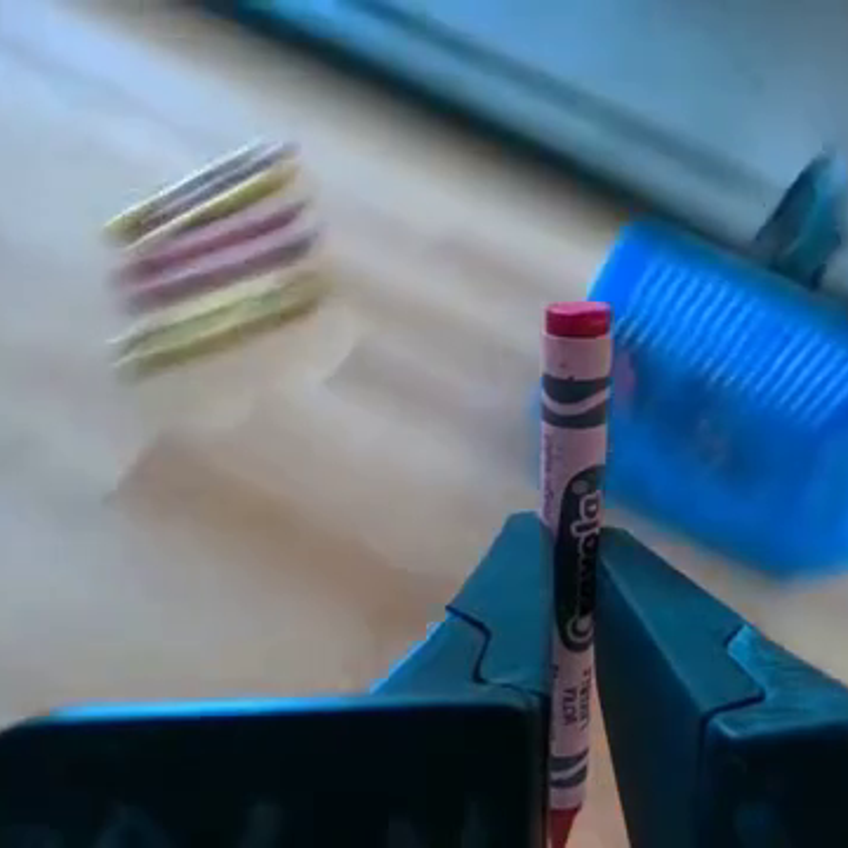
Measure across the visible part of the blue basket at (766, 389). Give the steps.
Actual span ~ 12.5 cm
Opposite edges: (689, 533), (800, 296)
Span in the image = sqrt((800 - 689)**2 + (533 - 296)**2) = 262 px
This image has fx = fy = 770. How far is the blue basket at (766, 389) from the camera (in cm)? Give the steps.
Depth = focal length * actual span / span in the image = 770 * 12.5 / 262 = 36.7 cm
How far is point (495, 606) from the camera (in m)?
0.078
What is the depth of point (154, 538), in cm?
29.8
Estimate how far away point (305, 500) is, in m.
0.320
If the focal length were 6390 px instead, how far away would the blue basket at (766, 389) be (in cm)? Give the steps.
Depth = focal length * actual span / span in the image = 6390 * 12.5 / 262 = 304.9 cm
